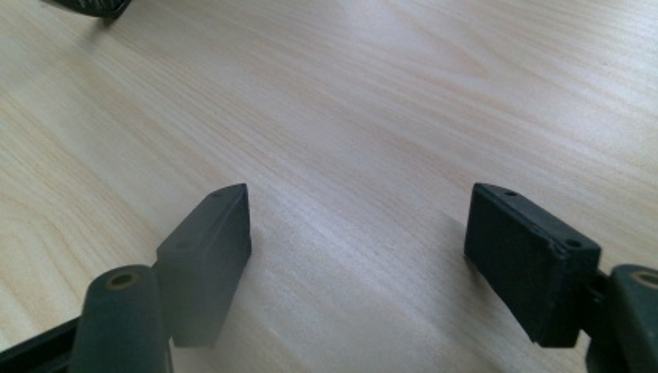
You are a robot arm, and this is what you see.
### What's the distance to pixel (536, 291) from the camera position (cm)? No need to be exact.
7 cm

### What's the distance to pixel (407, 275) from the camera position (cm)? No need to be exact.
10 cm

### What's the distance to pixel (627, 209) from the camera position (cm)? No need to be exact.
11 cm

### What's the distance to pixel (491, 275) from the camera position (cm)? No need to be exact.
8 cm

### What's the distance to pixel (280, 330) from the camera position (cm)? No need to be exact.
9 cm

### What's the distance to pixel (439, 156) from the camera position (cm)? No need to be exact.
12 cm

